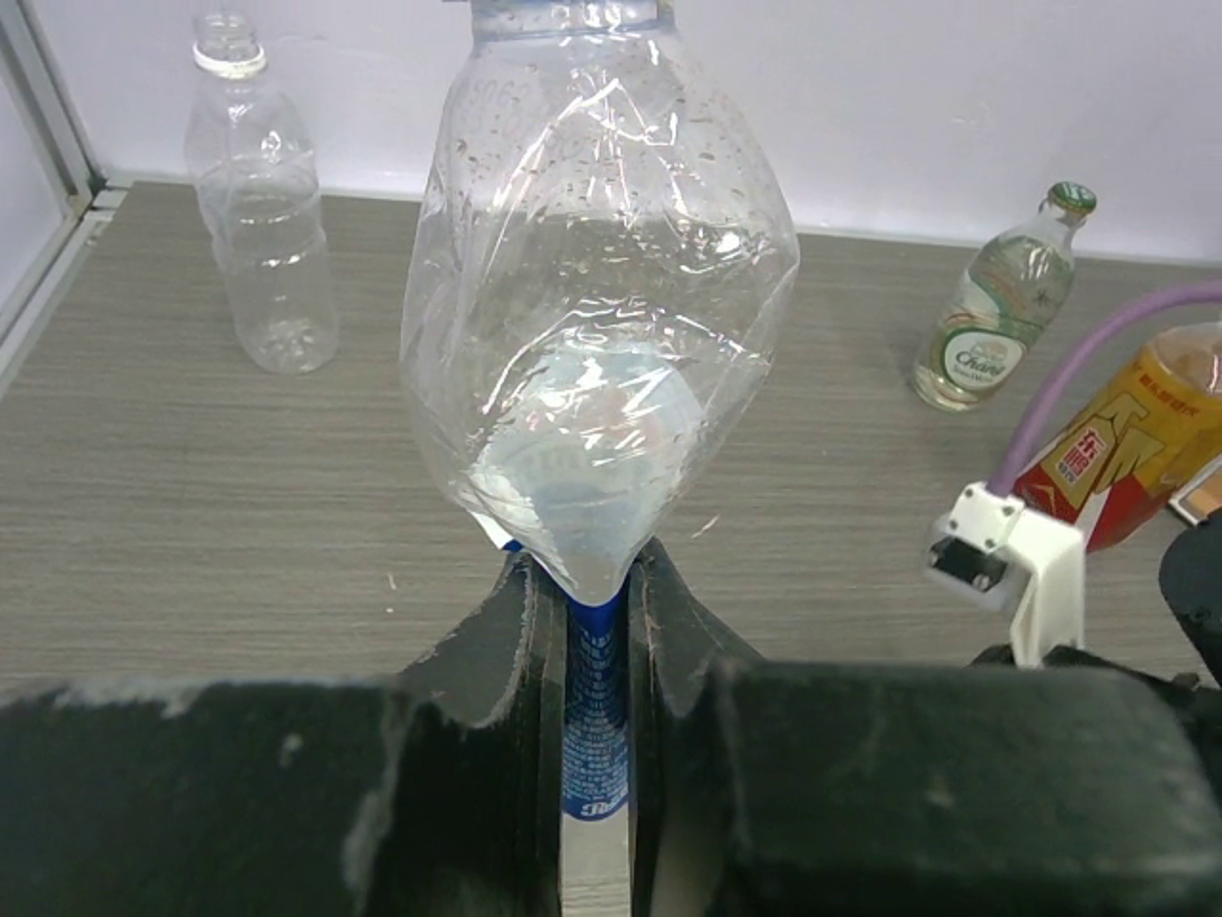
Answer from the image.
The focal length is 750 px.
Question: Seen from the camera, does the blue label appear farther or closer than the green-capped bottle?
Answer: closer

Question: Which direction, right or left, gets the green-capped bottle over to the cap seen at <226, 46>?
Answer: left

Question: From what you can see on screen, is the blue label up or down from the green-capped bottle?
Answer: down

